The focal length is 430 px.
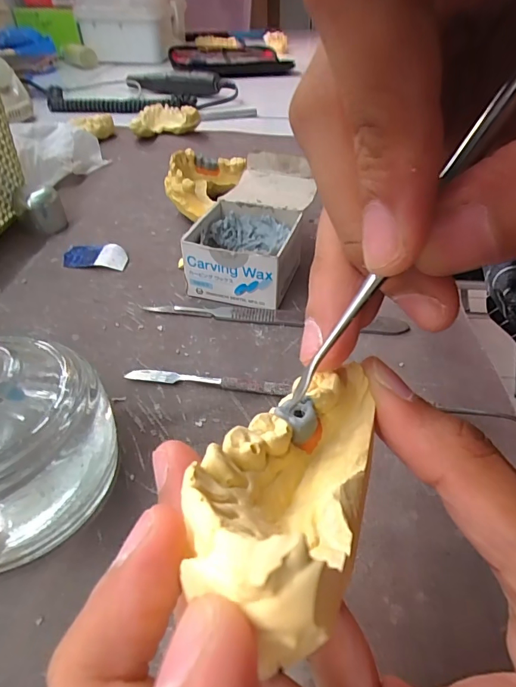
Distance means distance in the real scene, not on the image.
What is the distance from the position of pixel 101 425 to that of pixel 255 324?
10.1 cm

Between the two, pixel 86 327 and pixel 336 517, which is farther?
pixel 86 327

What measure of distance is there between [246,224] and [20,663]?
22.4 centimetres

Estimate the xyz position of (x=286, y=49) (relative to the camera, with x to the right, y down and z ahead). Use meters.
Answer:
(0.059, -0.614, 0.899)

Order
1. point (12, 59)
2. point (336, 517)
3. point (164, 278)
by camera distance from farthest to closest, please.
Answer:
point (12, 59), point (164, 278), point (336, 517)

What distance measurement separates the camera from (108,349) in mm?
215

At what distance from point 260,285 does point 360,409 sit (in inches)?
5.45

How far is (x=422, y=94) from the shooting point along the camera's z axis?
6.2cm

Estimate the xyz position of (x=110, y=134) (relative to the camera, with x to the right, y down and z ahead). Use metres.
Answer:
(-0.155, -0.219, 0.451)

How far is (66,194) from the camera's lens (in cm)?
35.5

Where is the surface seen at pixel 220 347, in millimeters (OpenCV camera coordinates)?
(-19, 2, 217)

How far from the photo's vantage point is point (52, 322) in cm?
23.0

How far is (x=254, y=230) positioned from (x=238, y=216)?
1.4 centimetres

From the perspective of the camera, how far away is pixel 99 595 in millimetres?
62

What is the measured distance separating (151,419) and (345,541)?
0.424 ft

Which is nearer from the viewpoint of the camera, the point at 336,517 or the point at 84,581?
the point at 336,517

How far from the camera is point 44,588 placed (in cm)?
13.3

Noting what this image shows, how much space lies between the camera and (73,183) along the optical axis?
368mm

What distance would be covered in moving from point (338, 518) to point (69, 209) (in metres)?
0.331

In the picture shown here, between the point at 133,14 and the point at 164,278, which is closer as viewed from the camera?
the point at 164,278

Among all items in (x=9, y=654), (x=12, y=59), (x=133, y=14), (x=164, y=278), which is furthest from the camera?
(x=133, y=14)

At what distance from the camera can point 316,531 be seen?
0.070 meters

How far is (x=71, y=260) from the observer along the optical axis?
0.274 m
